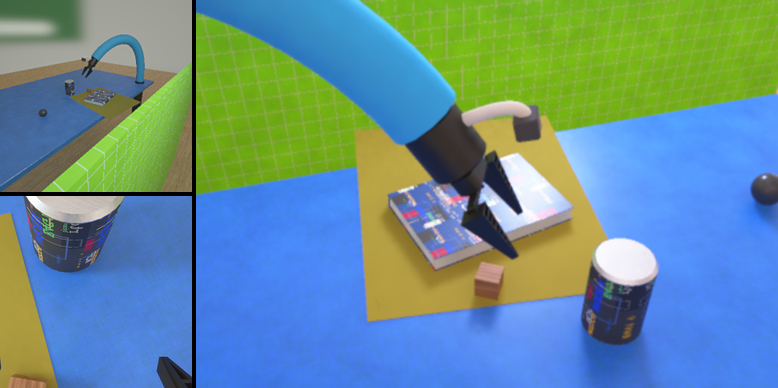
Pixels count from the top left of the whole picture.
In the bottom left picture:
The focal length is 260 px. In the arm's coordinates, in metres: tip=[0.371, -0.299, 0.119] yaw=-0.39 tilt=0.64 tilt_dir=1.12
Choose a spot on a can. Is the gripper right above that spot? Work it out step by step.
Can: pixel (70, 228)
Going straight down, the gripper lands at: (66, 358)
Gap right in the picture ≈ -0.003 m
Gap up in the picture ≈ 0.085 m
Picture right, in the arm's axes = (cos(yaw), sin(yaw)) = (cos(-0.39), sin(-0.39)) = (0.925, -0.380)
Picture up, in the arm's axes = (-sin(yaw), cos(yaw)) = (0.380, 0.925)
Move = gap right · picture right + gap up · picture up = -0.003 · (0.925, -0.380) + 0.085 · (0.380, 0.925) = (0.030, 0.080) m
New position = tip + move = (0.371, -0.299) + (0.030, 0.080) = (0.401, -0.219) m
Length of the move = √(0.030² + 0.080²) = 0.085 m
Lined up (within 0.02 m)? 0.085 ≥ 0.02, so no
